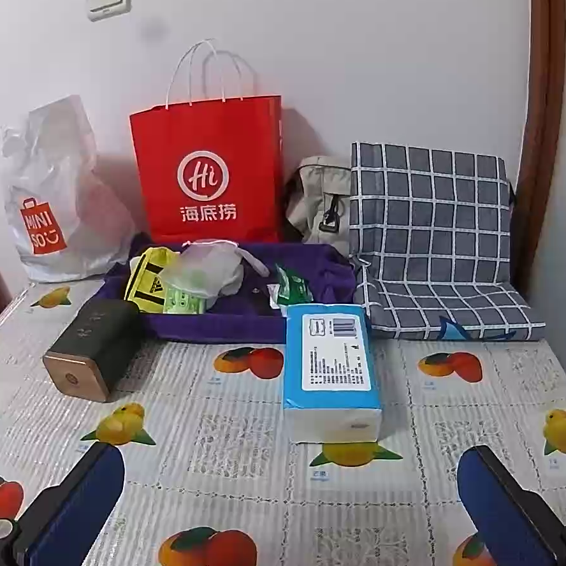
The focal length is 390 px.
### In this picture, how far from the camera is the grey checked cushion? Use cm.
55

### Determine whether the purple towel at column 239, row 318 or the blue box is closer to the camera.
blue box

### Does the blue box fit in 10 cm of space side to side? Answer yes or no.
yes

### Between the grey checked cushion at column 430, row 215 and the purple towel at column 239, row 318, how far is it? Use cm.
33

